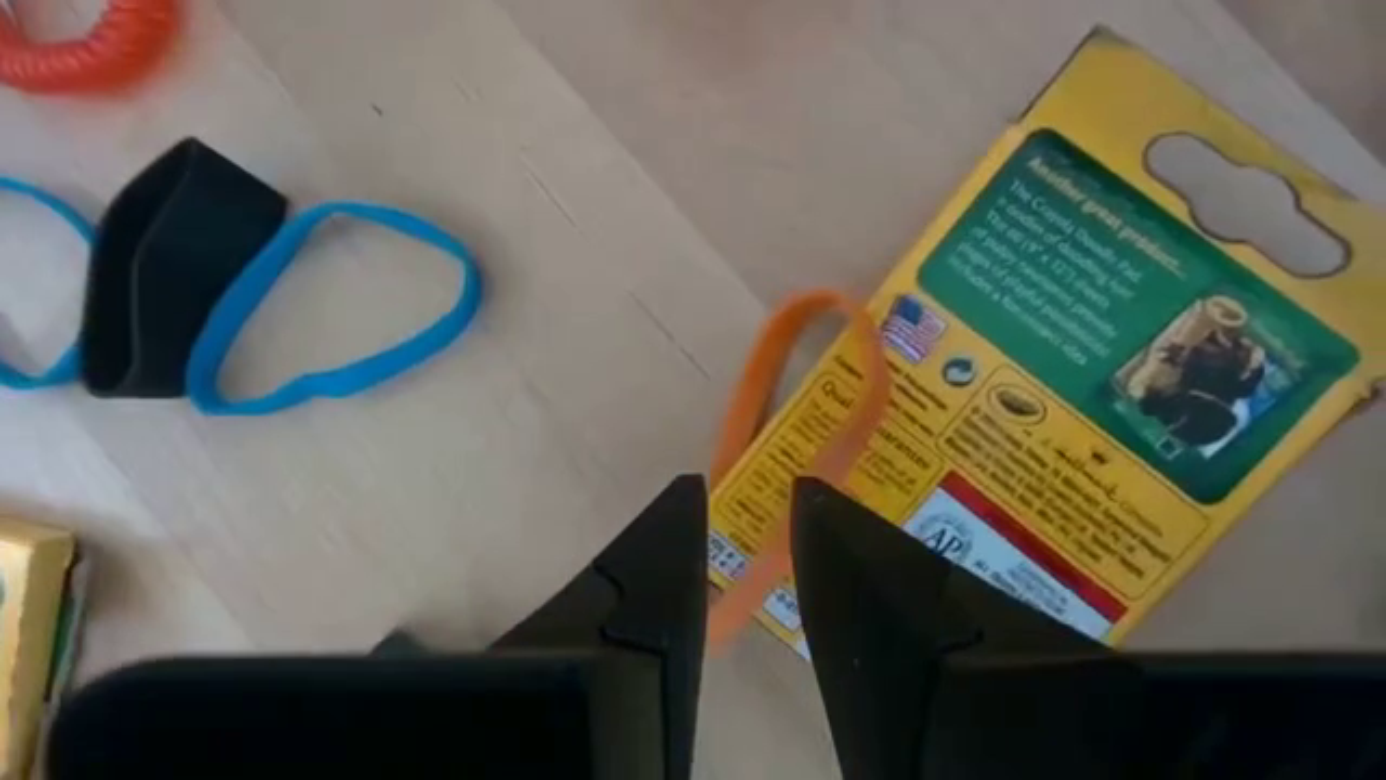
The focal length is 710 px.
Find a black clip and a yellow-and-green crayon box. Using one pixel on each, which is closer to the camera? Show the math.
Black clip: at (161, 258), depth: about 14.3 cm
Yellow-and-green crayon box: at (1083, 371), depth: about 11.9 cm
Depths: 11.9 < 14.3
Answer: yellow-and-green crayon box
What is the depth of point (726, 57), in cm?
13.7
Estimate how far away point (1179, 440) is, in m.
0.12
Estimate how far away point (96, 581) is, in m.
0.17
